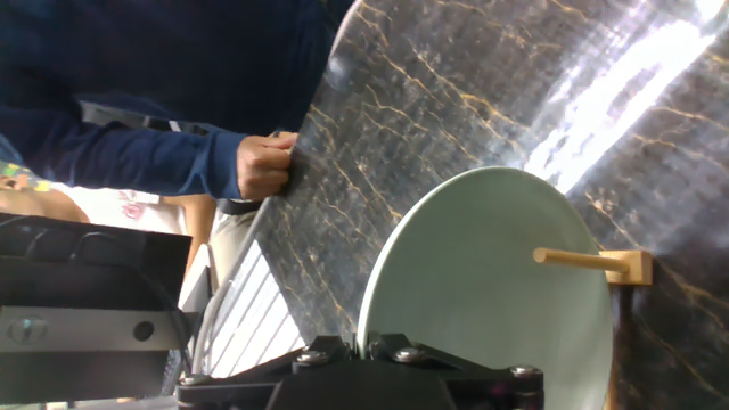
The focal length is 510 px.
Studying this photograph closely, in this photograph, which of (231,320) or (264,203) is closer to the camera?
(264,203)

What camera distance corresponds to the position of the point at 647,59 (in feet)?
1.213

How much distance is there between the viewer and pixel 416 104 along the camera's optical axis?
552 millimetres

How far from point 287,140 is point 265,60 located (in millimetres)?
151

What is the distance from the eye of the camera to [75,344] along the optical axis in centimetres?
97.2

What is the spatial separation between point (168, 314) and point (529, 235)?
1.003 meters

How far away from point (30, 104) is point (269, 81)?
32.7 centimetres

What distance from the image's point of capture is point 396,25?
590 millimetres

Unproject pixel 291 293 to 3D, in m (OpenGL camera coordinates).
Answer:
(-0.107, -0.130, -0.717)

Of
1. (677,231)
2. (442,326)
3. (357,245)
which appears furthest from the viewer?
(357,245)

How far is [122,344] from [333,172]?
2.159 feet

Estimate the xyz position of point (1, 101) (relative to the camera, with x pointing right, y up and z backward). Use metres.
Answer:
(-0.468, 0.126, -0.658)

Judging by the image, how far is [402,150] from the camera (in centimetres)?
56.3

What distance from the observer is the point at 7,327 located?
89.6 cm

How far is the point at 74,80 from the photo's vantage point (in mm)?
693

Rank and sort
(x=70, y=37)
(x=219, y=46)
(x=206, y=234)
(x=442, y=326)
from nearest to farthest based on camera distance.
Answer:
(x=442, y=326)
(x=70, y=37)
(x=219, y=46)
(x=206, y=234)

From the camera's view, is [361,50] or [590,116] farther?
[361,50]

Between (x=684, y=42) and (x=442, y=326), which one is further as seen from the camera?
(x=684, y=42)

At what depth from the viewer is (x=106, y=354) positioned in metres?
1.036

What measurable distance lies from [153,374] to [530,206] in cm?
112.1

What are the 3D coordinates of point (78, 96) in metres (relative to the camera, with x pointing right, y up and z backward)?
(-0.404, 0.145, -0.721)

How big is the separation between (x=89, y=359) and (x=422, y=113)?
2.825 feet

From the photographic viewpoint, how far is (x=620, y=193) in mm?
376
